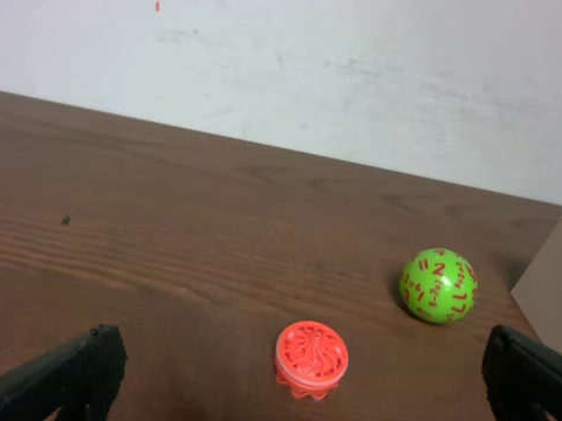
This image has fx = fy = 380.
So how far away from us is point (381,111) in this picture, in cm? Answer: Seen from the camera, point (381,111) lies at a depth of 55.7 centimetres.
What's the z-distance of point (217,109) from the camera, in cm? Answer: Seen from the camera, point (217,109) lies at a depth of 56.9 centimetres.
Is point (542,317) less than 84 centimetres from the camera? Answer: yep
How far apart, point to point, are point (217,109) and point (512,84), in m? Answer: A string stretched from point (217,109) to point (512,84) would measure 0.428 metres.
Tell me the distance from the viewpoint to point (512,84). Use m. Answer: Relative to the camera, point (512,84) sits at a depth of 0.525 metres.
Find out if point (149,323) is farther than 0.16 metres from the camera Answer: yep
